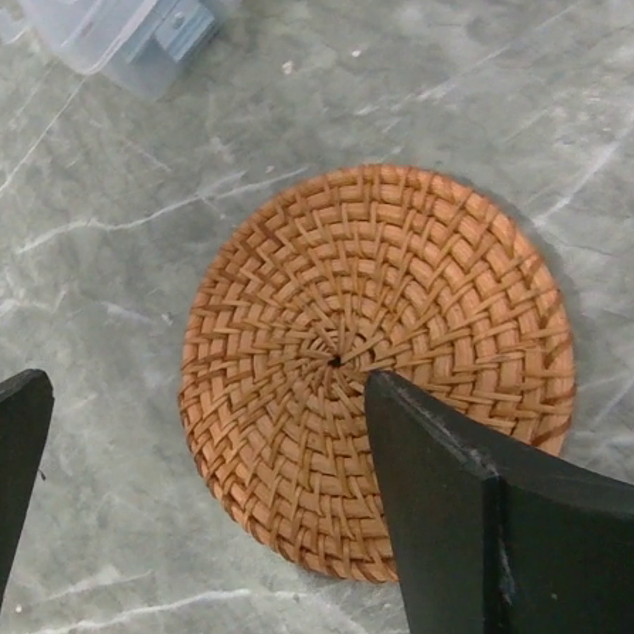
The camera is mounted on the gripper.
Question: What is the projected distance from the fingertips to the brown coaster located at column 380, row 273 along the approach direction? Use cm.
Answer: 2.8 centimetres

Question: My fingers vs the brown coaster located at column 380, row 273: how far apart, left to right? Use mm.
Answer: right: 44 millimetres

